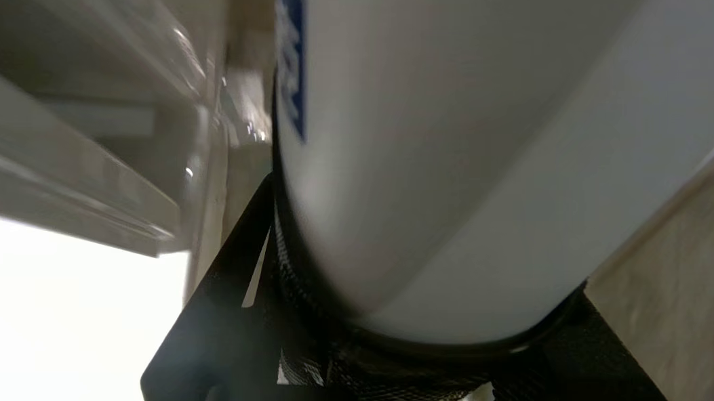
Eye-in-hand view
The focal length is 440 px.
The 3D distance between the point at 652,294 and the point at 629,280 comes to 5 centimeters.
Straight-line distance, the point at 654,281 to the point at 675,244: 8 centimeters.
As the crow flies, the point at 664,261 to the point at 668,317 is 9 centimeters.
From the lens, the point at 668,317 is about 74 centimeters away.
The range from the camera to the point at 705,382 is 73 centimeters.
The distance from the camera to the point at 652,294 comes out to 74 centimeters.
